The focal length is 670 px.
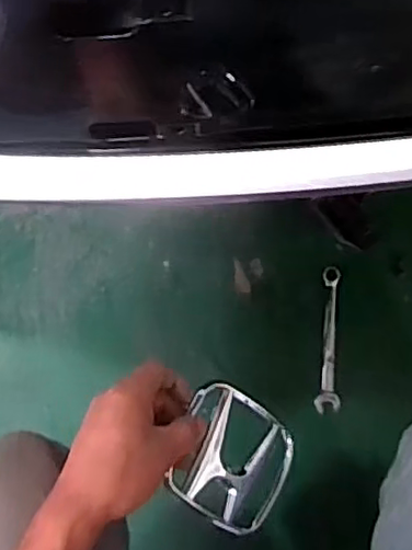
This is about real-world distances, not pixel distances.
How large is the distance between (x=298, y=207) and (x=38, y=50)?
42.2 cm

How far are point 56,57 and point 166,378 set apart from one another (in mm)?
294

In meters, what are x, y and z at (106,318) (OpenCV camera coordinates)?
(-0.129, 0.053, 0.888)

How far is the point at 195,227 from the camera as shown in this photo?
2.956 feet

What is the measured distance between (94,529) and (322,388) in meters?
0.447

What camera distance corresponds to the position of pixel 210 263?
0.897 m

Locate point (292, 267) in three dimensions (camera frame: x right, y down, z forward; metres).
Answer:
(0.112, -0.012, 0.886)

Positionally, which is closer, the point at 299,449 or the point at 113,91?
the point at 113,91

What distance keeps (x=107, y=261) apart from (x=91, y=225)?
0.187ft

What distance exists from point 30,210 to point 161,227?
0.183 metres

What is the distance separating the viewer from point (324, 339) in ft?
2.852

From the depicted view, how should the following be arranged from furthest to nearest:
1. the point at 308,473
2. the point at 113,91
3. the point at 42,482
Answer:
the point at 308,473
the point at 113,91
the point at 42,482

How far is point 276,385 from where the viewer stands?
0.867m

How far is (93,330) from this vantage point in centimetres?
88.4

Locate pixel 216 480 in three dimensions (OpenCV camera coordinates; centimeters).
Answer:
(0.8, 15.9, 56.2)

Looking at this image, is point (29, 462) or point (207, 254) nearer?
point (29, 462)

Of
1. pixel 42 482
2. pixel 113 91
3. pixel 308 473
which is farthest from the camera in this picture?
pixel 308 473

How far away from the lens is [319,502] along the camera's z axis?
0.835 meters

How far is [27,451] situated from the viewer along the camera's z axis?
55.1 centimetres

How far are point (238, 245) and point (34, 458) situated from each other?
429 millimetres

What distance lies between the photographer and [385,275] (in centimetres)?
87.4

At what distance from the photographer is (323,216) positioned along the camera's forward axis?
0.874 meters

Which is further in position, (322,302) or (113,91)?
(322,302)
